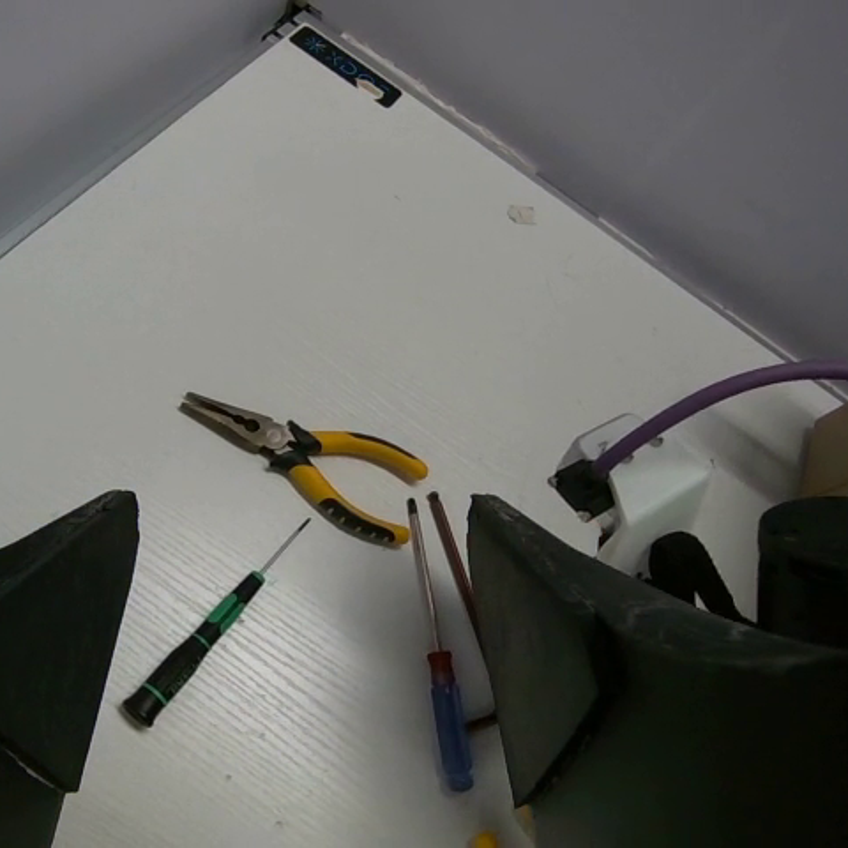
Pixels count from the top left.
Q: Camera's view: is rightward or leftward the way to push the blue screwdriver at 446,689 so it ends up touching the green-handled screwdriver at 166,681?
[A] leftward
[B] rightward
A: [A]
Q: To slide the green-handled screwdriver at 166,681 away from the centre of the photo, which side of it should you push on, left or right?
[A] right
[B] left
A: [A]
